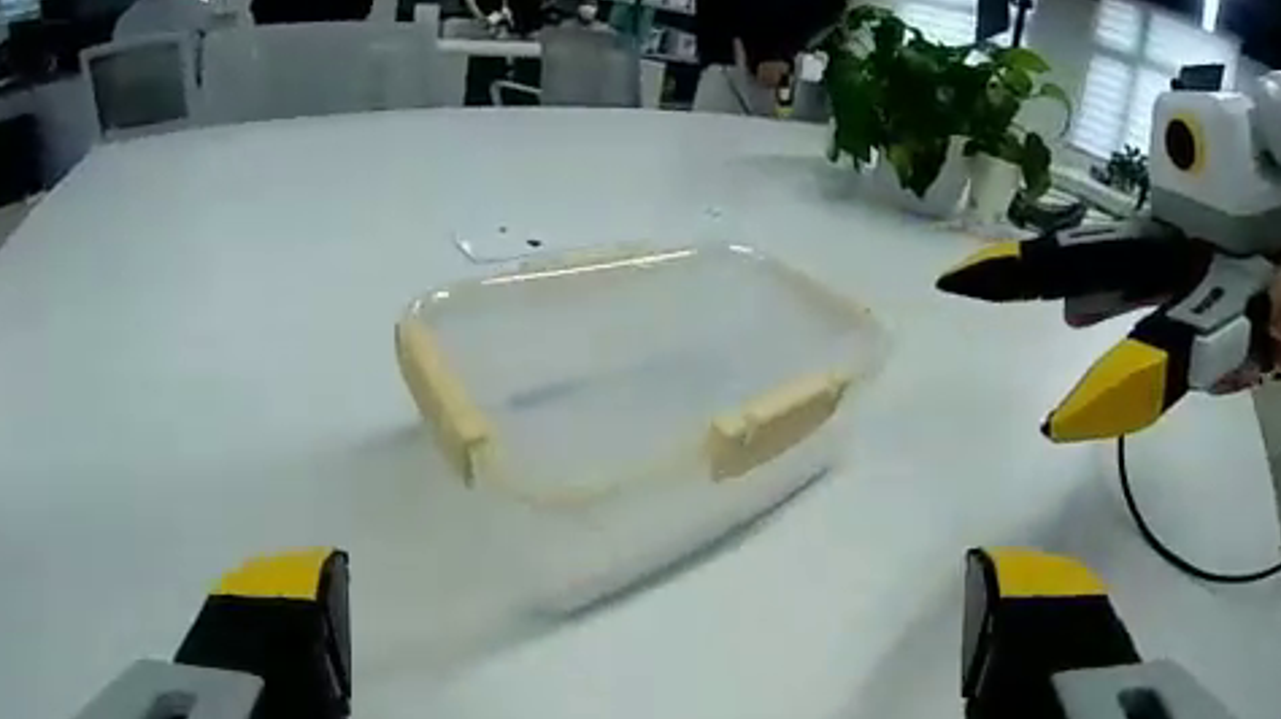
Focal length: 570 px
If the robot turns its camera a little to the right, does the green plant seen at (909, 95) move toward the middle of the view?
Yes
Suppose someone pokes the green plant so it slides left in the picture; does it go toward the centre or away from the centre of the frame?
Toward the centre
